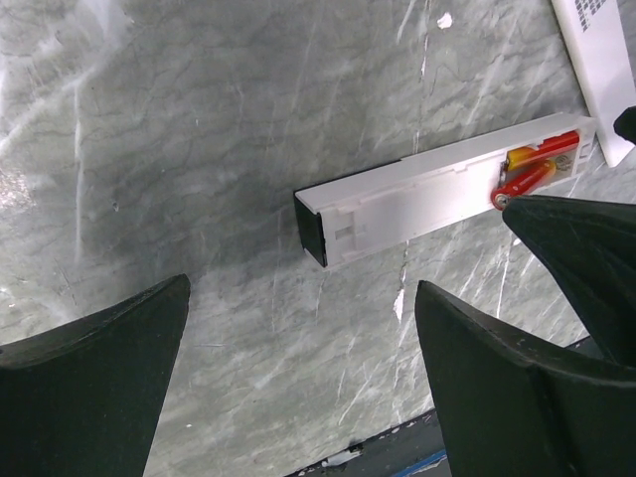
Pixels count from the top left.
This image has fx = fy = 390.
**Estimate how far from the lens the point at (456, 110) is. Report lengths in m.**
Around 0.175 m.

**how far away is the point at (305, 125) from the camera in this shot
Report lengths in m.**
Around 0.148 m.

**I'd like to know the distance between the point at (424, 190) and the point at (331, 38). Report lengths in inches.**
Around 2.6 in.

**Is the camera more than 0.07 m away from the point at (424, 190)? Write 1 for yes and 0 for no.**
1

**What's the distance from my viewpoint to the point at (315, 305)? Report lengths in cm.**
Around 19.3 cm.

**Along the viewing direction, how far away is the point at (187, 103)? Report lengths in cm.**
Around 12.8 cm.

